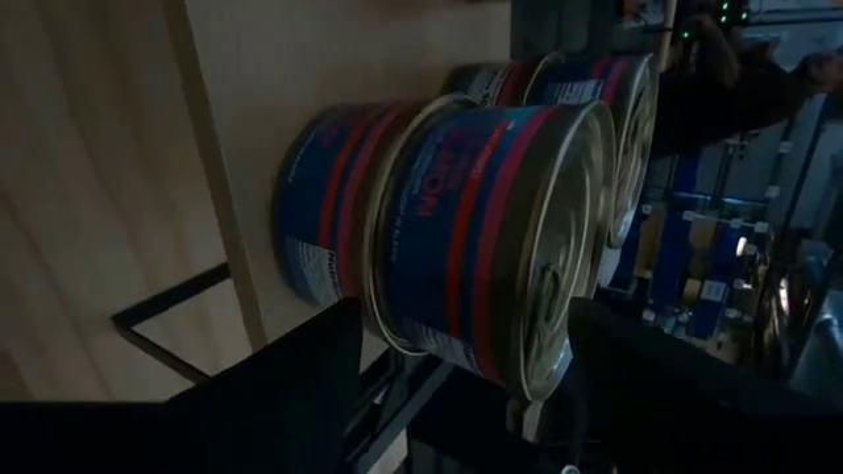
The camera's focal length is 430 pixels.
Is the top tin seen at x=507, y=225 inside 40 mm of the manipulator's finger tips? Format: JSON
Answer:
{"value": true}
